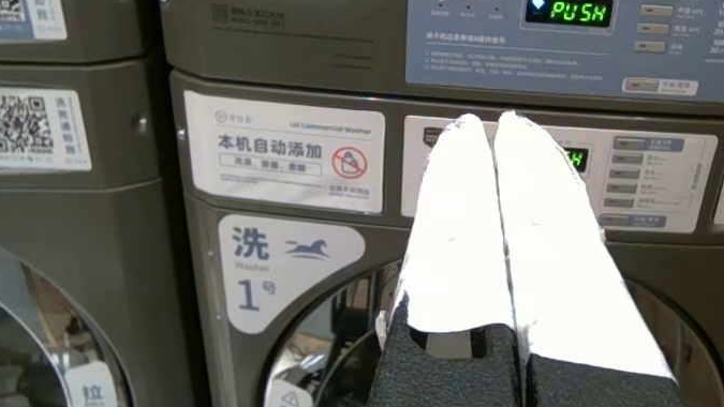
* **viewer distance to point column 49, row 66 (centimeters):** 67.1
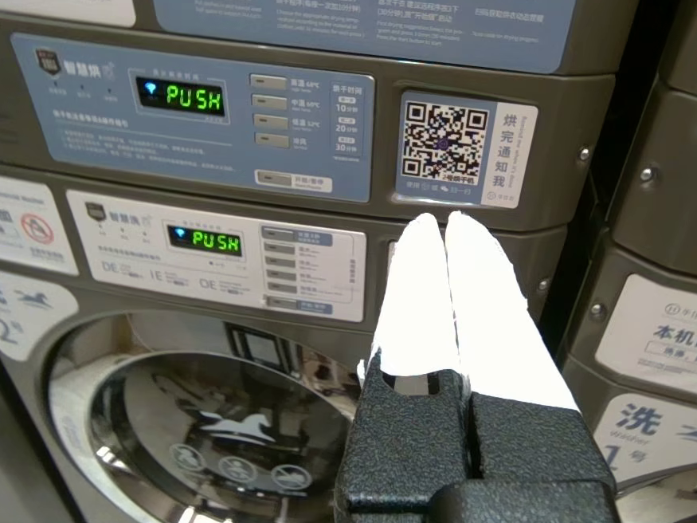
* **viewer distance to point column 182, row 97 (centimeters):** 40.9
